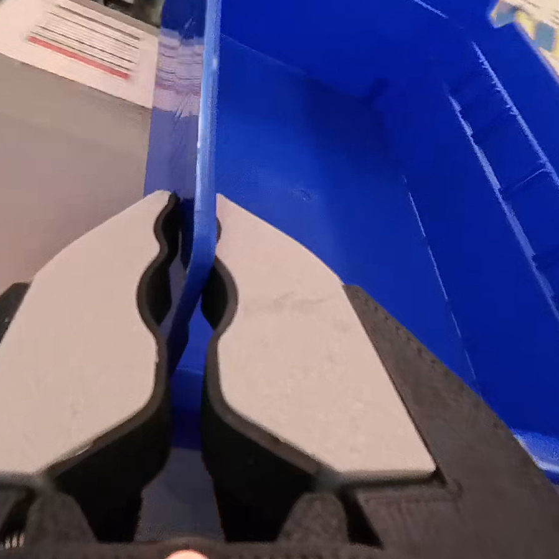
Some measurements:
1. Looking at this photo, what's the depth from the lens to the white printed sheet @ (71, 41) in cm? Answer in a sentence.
The camera is 53.3 centimeters from the white printed sheet @ (71, 41).
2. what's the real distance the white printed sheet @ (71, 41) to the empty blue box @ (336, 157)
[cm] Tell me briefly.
Best guess: 40.4 centimeters.
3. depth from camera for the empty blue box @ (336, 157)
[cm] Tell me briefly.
Estimated at 32.2 centimeters.
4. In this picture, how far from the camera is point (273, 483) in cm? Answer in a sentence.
It's about 7.1 centimeters away.
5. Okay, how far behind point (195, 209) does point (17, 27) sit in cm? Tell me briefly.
By about 38.0 centimeters.
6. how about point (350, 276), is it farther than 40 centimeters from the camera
No
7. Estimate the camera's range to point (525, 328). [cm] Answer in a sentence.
I'd estimate 26.9 centimeters.
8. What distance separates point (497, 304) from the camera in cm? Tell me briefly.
Roughly 28.3 centimeters from the viewpoint.
